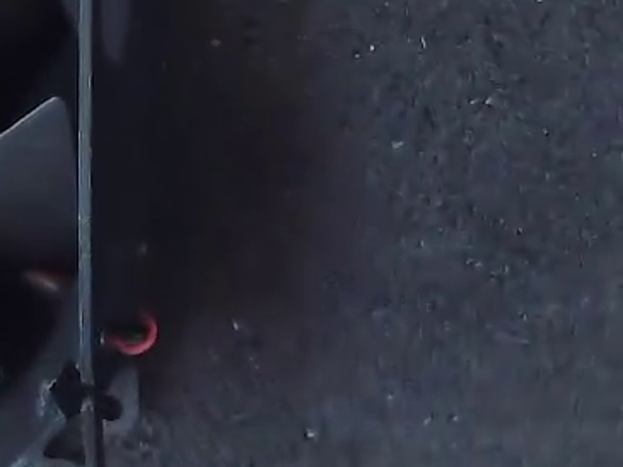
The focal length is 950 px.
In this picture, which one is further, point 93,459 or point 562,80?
point 562,80

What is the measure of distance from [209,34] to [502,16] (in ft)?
0.147

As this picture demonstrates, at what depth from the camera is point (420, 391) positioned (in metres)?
0.149

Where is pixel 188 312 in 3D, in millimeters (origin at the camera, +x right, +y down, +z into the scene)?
(-19, 12, 148)

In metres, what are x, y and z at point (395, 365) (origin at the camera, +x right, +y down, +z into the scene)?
(0.013, 0.021, 0.149)

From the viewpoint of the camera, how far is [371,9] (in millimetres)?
139

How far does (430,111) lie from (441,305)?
0.031 m

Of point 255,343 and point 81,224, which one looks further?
point 255,343

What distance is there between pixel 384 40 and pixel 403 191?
0.078 ft

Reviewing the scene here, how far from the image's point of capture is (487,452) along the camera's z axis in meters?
0.151

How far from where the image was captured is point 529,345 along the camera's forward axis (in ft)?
0.484

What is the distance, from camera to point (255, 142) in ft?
0.469

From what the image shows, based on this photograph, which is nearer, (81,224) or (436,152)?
(81,224)

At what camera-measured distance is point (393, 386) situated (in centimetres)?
14.9

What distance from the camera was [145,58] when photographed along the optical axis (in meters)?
0.140

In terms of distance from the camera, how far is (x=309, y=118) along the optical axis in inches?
5.59

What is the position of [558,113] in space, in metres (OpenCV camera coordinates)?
(0.038, -0.019, 0.141)

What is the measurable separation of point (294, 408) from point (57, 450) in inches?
1.81

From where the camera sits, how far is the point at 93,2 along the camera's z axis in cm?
10.9

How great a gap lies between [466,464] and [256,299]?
4.4cm
